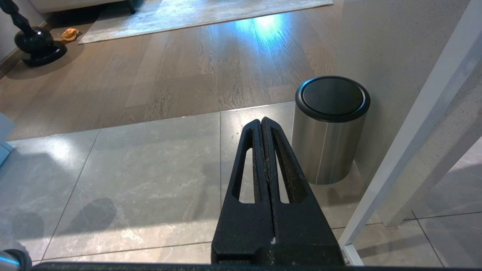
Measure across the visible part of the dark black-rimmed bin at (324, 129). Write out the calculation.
Actual span ≈ 19.1 cm
Opposite edges: (294, 120), (359, 139)
Span in the image = √((359 − 294)² + (139 − 120)²) = 68 px
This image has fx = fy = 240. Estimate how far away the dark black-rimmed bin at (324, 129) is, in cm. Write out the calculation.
Distance = focal length × actual span ÷ span in the image = 240 × 19.1 ÷ 68 = 67.4 cm
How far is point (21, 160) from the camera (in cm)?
105.2
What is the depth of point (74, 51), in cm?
165.5
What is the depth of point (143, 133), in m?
1.068
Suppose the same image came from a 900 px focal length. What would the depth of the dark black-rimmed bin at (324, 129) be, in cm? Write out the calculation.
Distance = focal length × actual span ÷ span in the image = 900 × 19.1 ÷ 68 = 252.8 cm
